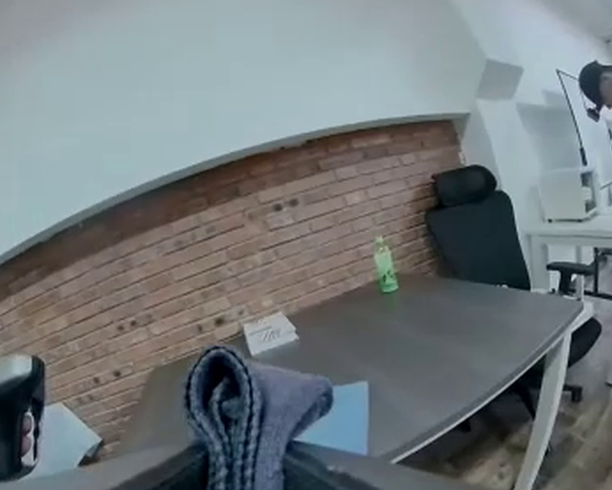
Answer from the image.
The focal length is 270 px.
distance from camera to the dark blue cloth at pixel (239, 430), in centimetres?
7.9 cm.
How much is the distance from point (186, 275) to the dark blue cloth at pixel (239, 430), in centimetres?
99.2 cm.
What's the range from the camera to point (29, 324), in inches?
27.9 in.
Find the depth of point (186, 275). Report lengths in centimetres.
96.8 cm.
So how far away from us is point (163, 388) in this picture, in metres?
0.681 m.
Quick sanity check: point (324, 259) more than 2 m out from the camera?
Nope.
